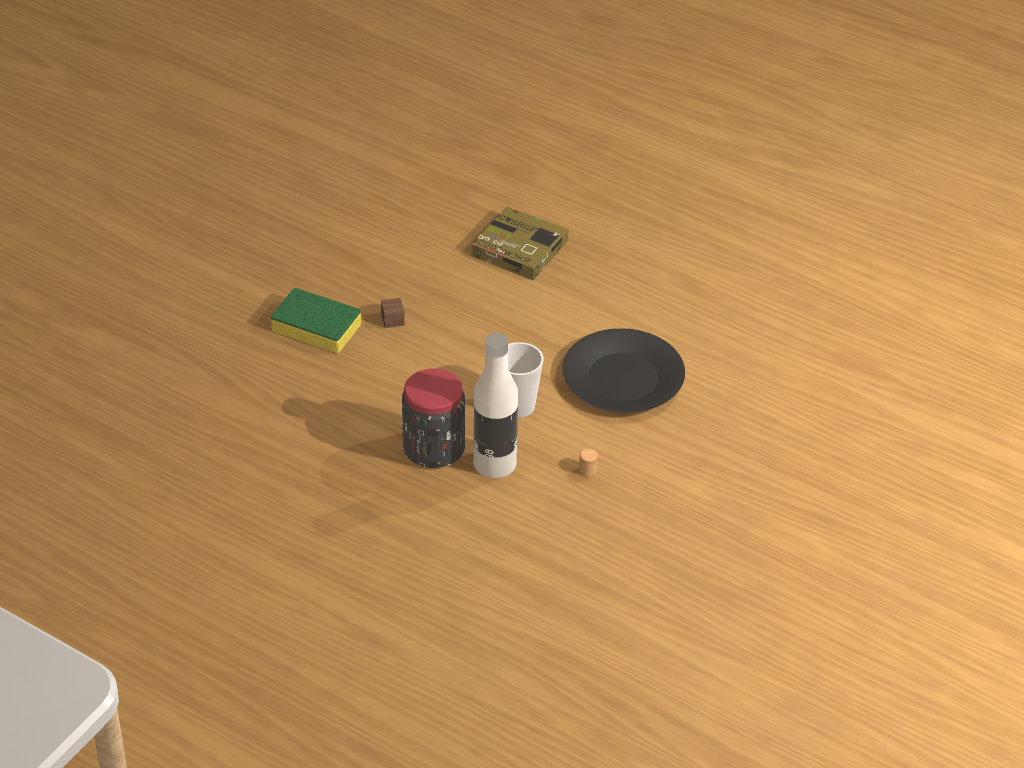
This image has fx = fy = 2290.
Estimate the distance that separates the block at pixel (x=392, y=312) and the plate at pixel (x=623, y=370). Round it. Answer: approximately 0.4 meters
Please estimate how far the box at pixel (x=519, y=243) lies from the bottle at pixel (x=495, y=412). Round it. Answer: approximately 0.5 meters
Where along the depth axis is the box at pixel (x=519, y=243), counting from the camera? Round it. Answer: approximately 3.5 meters
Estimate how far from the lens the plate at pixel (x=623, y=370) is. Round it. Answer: approximately 3.3 meters
